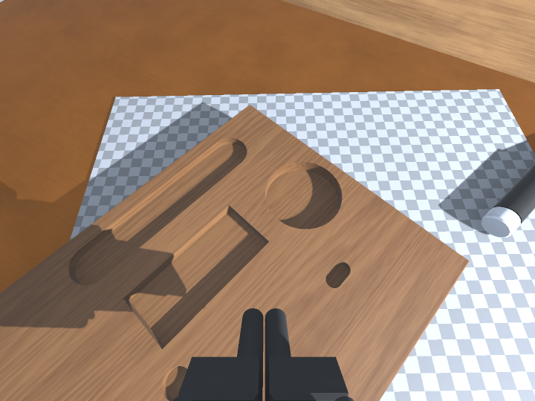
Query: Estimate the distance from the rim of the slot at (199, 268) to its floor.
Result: 0.7 cm
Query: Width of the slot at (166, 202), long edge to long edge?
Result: 2.4 cm
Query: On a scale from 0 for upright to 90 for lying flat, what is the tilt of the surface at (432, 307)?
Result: 90°
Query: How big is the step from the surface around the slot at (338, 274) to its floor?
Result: 0.5 cm
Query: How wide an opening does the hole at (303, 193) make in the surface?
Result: 4.7 cm
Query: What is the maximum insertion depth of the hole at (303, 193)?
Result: 1.0 cm
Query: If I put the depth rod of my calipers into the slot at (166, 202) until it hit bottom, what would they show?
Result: 0.6 cm
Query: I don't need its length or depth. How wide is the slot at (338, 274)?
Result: 0.9 cm
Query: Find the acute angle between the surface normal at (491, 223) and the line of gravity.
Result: 90°
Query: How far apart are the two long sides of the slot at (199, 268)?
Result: 3.4 cm
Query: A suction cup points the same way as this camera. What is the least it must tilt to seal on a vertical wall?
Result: 63°
